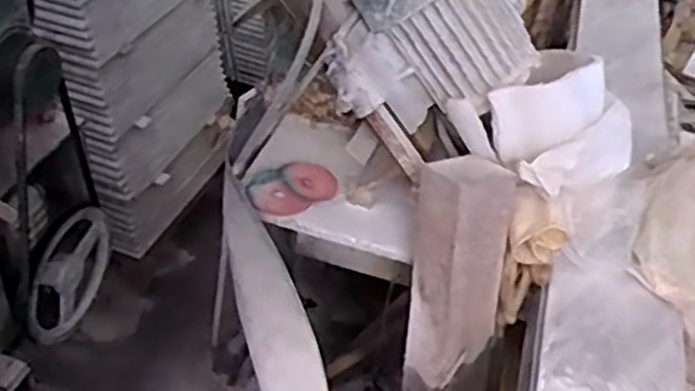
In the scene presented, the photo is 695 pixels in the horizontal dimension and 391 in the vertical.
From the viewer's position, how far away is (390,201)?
1.019 m

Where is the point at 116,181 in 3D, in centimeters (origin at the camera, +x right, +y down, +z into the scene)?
(-41.8, -2.5, 134.9)

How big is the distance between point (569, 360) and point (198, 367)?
908 millimetres

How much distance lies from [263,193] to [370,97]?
234 mm

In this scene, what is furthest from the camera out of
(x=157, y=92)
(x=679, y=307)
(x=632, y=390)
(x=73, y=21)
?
(x=157, y=92)

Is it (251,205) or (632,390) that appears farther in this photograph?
(251,205)

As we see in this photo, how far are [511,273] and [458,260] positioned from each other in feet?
0.271

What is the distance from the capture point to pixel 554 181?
87.7cm

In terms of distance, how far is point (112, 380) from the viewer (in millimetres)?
1462

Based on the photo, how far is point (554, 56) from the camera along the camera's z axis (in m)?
0.959

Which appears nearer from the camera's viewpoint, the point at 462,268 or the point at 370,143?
the point at 462,268

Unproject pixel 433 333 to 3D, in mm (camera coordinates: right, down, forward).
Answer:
(104, 167, 924)

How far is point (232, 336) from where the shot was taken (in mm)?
1568

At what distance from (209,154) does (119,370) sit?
0.470 meters

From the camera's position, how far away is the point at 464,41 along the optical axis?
0.867 m

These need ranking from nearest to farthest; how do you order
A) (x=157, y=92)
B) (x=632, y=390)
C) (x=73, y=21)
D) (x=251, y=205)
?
(x=632, y=390), (x=251, y=205), (x=73, y=21), (x=157, y=92)

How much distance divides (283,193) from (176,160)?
50.7 cm

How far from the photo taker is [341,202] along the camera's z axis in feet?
3.379

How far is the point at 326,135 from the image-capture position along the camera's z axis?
3.747ft

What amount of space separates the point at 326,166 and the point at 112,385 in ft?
2.180

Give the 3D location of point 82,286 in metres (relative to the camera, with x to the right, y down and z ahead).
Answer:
(-0.370, 0.127, 1.038)

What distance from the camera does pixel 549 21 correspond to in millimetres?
1835

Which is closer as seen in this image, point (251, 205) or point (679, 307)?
point (679, 307)
